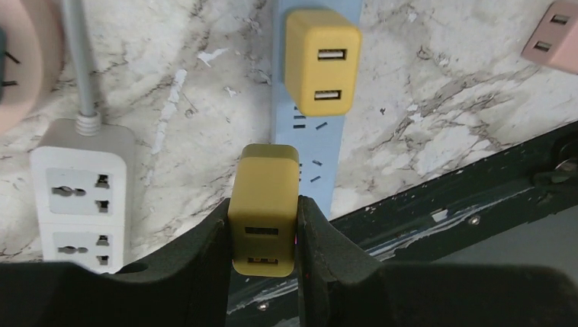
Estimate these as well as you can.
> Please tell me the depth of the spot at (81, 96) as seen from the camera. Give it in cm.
About 17.9 cm.
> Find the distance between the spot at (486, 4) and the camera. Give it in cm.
About 22.0 cm.
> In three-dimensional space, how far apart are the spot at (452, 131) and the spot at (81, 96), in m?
About 0.271 m.
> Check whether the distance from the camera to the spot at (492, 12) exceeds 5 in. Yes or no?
Yes.
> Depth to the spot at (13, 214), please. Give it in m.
About 0.223 m.
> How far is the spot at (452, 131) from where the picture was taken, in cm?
About 27.8 cm.
